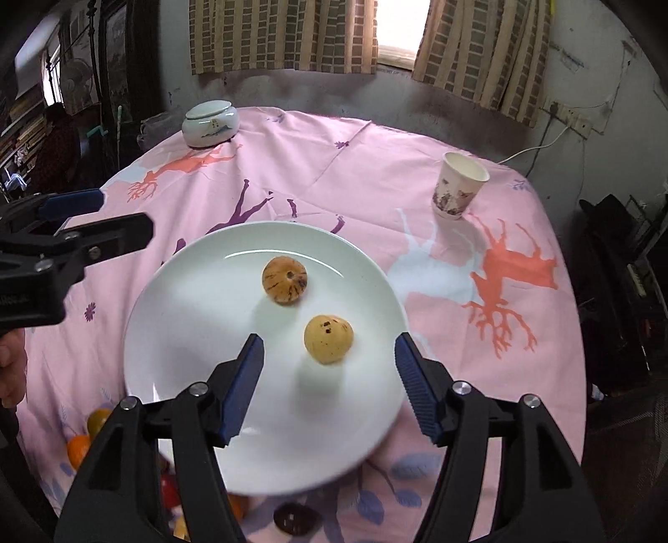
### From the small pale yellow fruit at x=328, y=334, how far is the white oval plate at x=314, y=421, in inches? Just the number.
2.8

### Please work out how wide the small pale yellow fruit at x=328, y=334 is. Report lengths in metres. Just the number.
0.037

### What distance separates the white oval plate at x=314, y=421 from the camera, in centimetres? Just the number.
17.9

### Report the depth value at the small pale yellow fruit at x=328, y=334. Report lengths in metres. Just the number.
0.190

